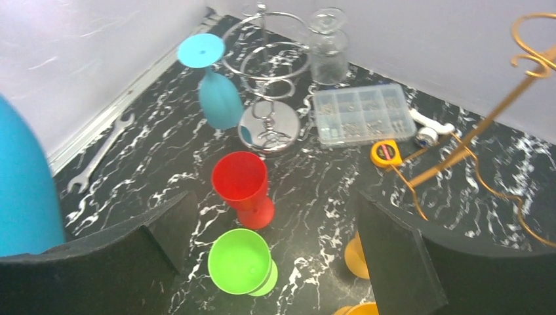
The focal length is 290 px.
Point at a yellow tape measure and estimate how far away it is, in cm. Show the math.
Position in the image: (385, 151)
Endpoints: (370, 156), (398, 151)
Apparent size = √((398 − 370)² + (156 − 151)²) = 28 px
True size ≈ 5.9 cm
Distance from the camera = focal length × true size / apparent size = 290 × 5.9 / 28 = 61.1 cm
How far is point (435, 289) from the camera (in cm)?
7.3
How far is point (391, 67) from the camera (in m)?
0.69
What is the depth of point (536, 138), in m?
0.61
